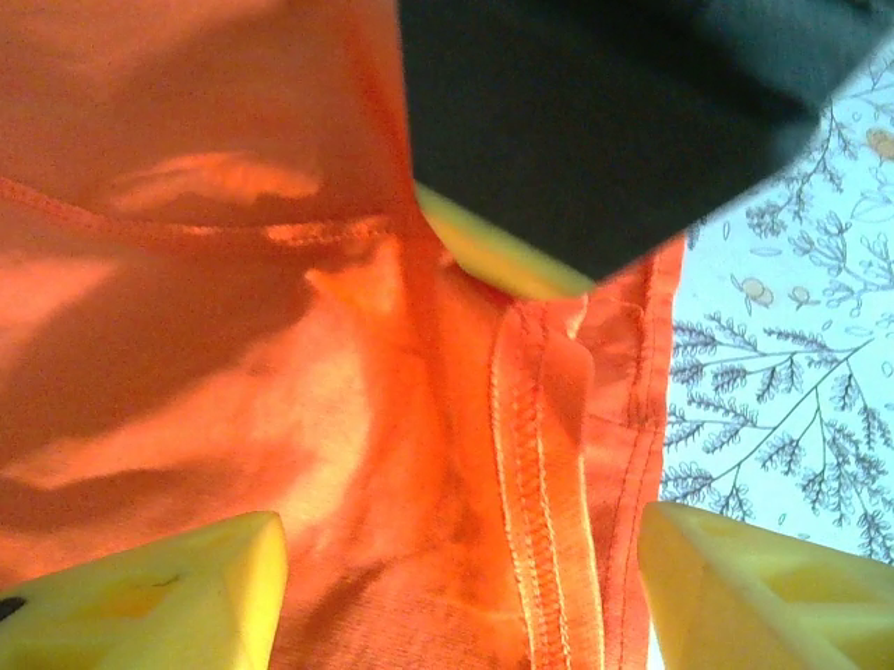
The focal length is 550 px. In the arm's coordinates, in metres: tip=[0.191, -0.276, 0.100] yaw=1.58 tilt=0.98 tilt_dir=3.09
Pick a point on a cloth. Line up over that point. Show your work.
Cloth: at (243, 328)
Going straight down, the gripper lands at: (439, 577)
Offset right in the picture ≈ -0.061 m
Offset up in the picture ≈ 0.068 m
Picture right, in the arm's axes = (cos(yaw), sin(yaw)) = (cos(1.58), sin(1.58)) = (-0.009, 1.000)
Picture up, in the arm's axes = (-sin(yaw), cos(yaw)) = (-1.000, -0.009)
Move = offset right · picture right + offset up · picture up = -0.061 · (-0.009, 1.000) + 0.068 · (-1.000, -0.009) = (-0.067, -0.062) m
Goal = tip + move = (0.191, -0.276) + (-0.067, -0.062) = (0.124, -0.338) m
Distance to move = √((-0.067)² + (-0.062)²) = 0.091 m
Lined up already (within 0.02 m)? 0.091 ≥ 0.02, so no
